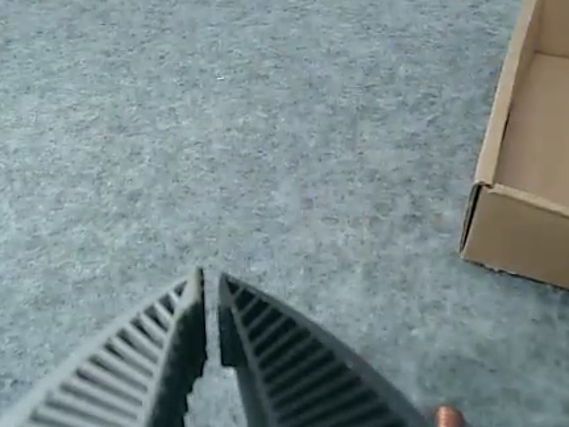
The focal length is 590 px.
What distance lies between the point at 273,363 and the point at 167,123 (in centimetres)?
22.2

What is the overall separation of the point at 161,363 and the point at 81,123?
0.242m

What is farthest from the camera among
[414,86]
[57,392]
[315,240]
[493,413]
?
[414,86]

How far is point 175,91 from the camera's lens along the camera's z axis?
1.045ft

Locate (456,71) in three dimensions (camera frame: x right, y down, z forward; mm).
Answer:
(89, -73, 306)

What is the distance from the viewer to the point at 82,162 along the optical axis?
28.8cm

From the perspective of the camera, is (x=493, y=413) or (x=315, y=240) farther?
(x=315, y=240)

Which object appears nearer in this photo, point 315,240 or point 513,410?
point 513,410

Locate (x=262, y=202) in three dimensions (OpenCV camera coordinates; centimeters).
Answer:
(-0.9, -0.5, 25.9)

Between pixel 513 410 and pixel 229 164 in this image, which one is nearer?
pixel 513 410

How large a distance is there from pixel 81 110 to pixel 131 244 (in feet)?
0.345

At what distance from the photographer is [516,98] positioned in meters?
0.280

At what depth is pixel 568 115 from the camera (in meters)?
0.272

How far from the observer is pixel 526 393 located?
19.4 cm

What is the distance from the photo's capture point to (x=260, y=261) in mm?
237

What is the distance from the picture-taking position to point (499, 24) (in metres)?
0.330

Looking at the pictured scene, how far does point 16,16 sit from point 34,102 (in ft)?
0.342

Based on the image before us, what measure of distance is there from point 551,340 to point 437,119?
0.118m

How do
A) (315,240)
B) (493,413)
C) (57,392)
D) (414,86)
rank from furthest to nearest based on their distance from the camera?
1. (414,86)
2. (315,240)
3. (493,413)
4. (57,392)

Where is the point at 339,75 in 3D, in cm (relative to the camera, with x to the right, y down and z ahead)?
(2.9, -7.3, 31.2)

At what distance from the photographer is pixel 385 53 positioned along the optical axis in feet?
1.056

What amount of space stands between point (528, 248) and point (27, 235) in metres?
0.203

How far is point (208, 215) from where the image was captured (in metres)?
0.256
